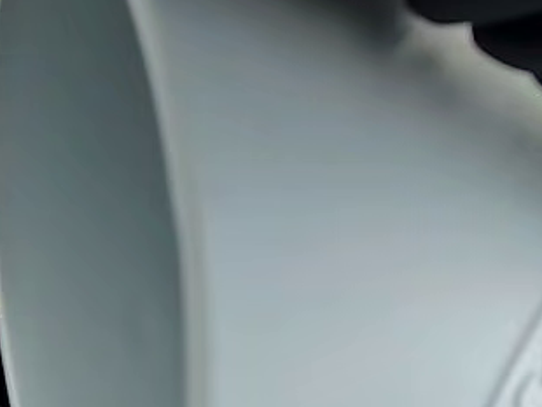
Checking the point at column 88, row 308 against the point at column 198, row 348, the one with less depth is the point at column 198, row 348.
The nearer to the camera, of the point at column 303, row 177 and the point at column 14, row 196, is the point at column 303, row 177.
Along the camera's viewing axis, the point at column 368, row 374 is 6 centimetres out.
